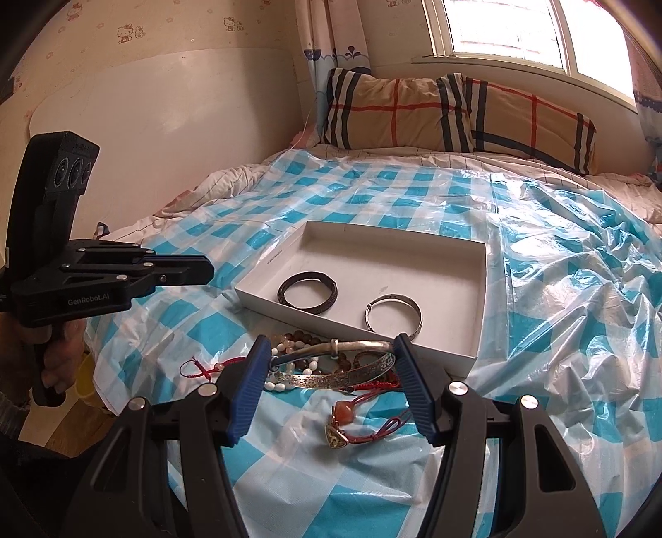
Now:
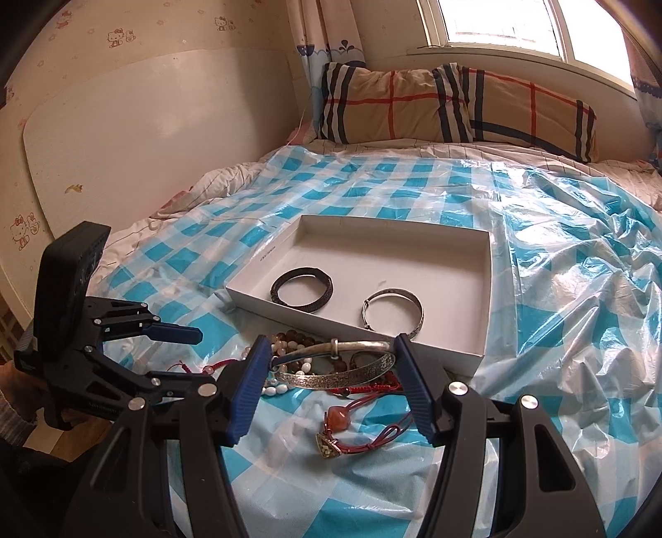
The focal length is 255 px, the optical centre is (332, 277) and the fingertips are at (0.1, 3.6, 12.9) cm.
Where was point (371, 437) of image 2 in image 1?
[374, 429]
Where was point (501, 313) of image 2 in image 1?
[494, 320]
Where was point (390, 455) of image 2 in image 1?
[392, 446]
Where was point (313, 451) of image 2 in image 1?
[321, 442]
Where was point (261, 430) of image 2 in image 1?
[272, 423]
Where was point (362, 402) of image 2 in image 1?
[365, 397]
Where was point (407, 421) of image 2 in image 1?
[407, 415]
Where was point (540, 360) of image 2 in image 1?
[529, 363]
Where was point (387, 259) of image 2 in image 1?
[389, 266]
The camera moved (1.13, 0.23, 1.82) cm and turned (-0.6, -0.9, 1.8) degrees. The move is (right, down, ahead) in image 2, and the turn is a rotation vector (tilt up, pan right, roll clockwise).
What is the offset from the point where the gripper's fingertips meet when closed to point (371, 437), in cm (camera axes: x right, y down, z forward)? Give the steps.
In image 1: (374, 429)
Lens distortion: too large to triangulate
Depth ≈ 14.6 cm
Right of the camera ≈ 2.6 cm
Down from the camera ≈ 10.8 cm
From the fingertips = (right, down, depth) - fingertips = (2.6, 10.8, 14.6) - (0.1, 3.6, 12.9) = (2.5, 7.2, 1.7) cm
Is that point where the fingertips would close? no
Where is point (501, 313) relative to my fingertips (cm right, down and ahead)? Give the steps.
In image 1: (494, 320)
Lens distortion: too large to triangulate
Depth ≈ 20.9 cm
Right of the camera ≈ 16.6 cm
Down from the camera ≈ 3.6 cm
From the fingertips = (right, down, depth) - fingertips = (16.6, 3.6, 20.9) - (0.1, 3.6, 12.9) = (16.5, 0.0, 8.0) cm
Is that point where the fingertips would close? no
